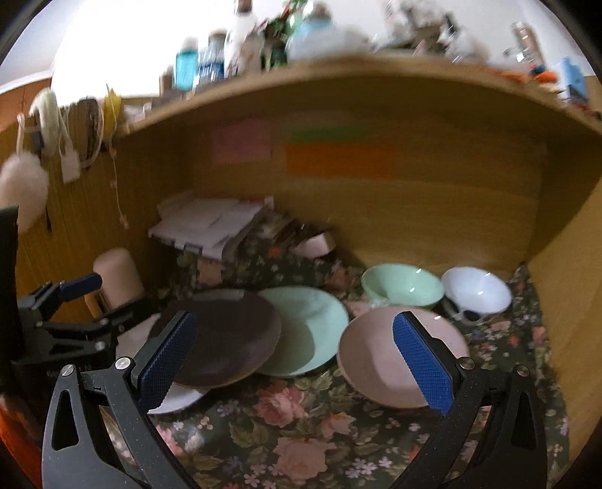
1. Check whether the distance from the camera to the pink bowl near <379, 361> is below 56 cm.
yes
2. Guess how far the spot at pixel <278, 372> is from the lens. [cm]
26.1 cm
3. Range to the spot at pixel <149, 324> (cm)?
32.5 cm
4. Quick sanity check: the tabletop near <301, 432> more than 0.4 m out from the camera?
no
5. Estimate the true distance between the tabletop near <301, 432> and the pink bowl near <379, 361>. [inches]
5.3 in
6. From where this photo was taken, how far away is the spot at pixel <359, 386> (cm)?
20.7 cm
